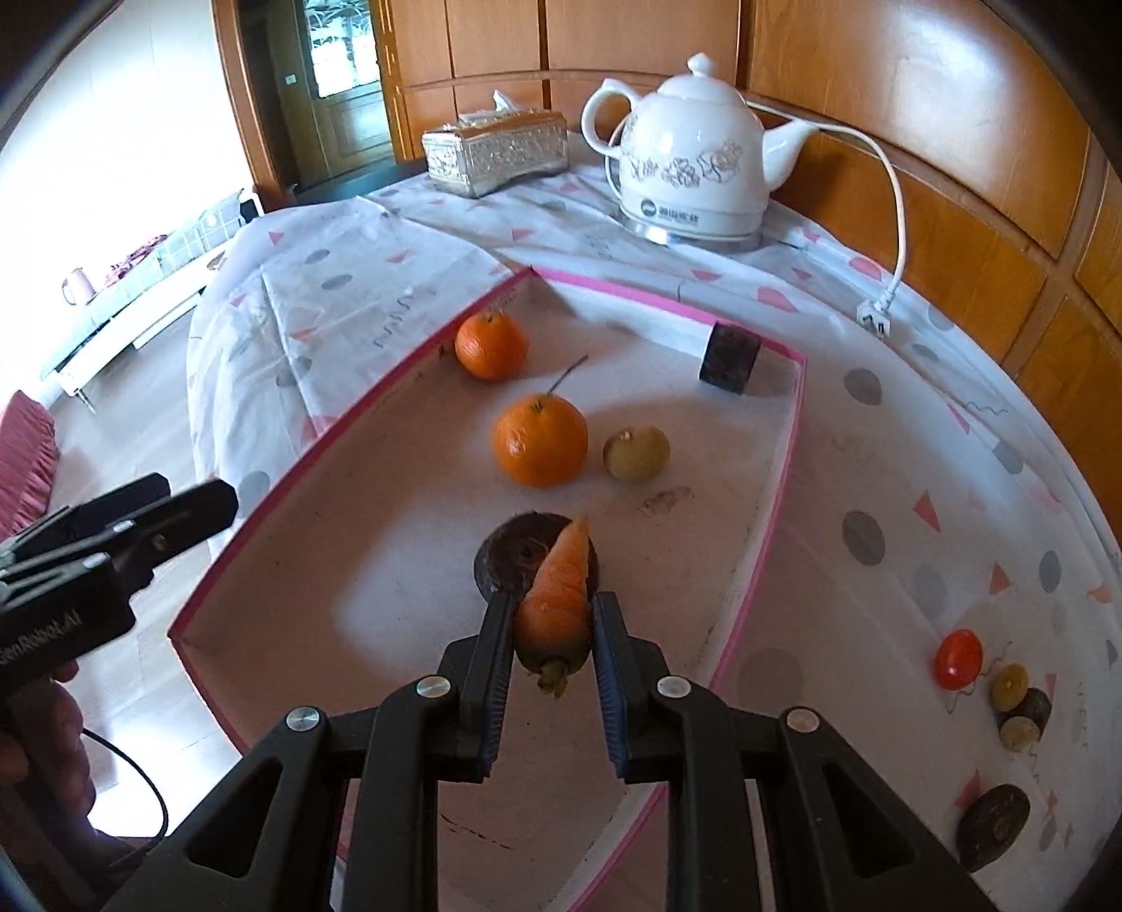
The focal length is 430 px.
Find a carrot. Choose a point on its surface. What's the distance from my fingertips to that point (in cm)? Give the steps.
Where the fingertips would meet: pixel (555, 608), depth ≈ 12.9 cm
Carrot: pixel (555, 612), depth ≈ 10.6 cm
Ahead = object depth - fingertip depth = 10.6 - 12.9 = -2.3 cm
Right of the fingertips ≈ 0.0 cm
Down from the fingertips ≈ -0.5 cm
Straight-line distance = √(ahead² + right² + down²) = √((-2.3)² + 0.0² + (-0.5)²) = 2.4 cm
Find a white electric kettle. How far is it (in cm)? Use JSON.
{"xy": [699, 159], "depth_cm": 26.4}
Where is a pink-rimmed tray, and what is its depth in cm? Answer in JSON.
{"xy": [341, 593], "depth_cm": 16.6}
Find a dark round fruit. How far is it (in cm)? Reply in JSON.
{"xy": [508, 562], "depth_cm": 14.9}
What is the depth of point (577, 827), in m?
0.11
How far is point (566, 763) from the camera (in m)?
0.13
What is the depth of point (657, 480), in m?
0.19
